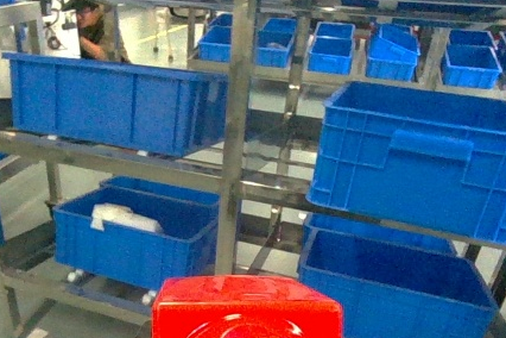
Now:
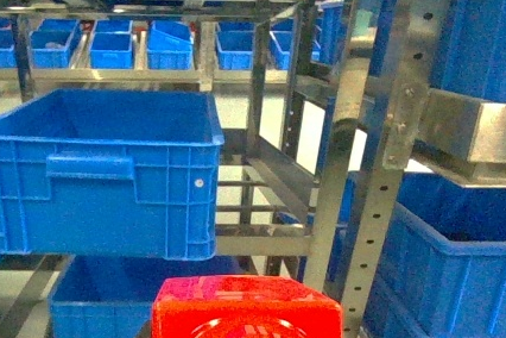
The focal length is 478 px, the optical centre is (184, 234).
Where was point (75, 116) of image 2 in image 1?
[366, 106]
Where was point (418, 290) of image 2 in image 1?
out of view
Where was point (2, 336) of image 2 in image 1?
hidden
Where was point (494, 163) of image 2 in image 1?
out of view
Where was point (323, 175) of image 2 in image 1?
out of view
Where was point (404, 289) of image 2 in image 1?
out of view
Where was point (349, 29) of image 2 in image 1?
out of view
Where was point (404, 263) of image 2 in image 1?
out of view
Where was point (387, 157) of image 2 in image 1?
out of view
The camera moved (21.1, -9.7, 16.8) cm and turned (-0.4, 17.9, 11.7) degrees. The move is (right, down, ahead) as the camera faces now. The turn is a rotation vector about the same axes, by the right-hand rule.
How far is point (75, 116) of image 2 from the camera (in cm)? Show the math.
In image 1: (366, 106)
Lens distortion: small
Without the rotation = (366, 106) rotated by (0.4, -17.9, -11.7) degrees = (182, 92)
Shift in x = 182 − 75 = 107 px
Pixels from centre = 182 − 184 = -2 px
Depth = (focal length × move right − pixels from centre × move ahead) / shift = (478 × 21.1 − (-2) × 16.8) / 107 = (10085.8 − (-33.6)) / 107 = 10119.4 / 107 = 94.6 cm
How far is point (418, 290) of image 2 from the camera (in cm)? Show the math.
In image 1: out of view, so can't triangulate
Depth ≈ 81.0 cm
